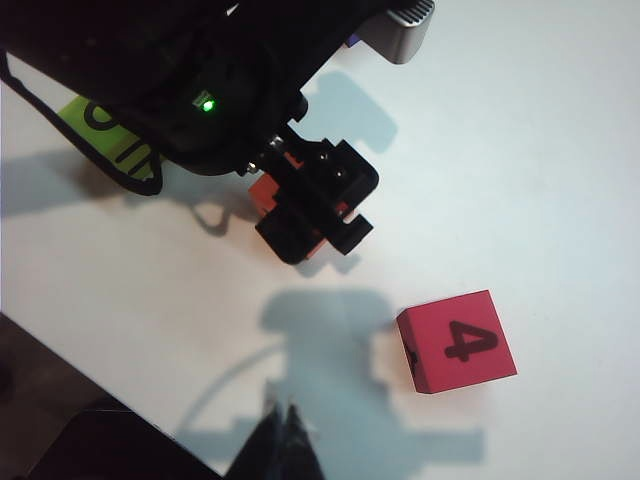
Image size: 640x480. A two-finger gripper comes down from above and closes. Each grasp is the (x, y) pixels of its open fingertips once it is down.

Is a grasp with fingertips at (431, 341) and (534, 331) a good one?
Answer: No

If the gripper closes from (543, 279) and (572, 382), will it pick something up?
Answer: No

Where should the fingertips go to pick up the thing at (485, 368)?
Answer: [[432, 286], [464, 406]]

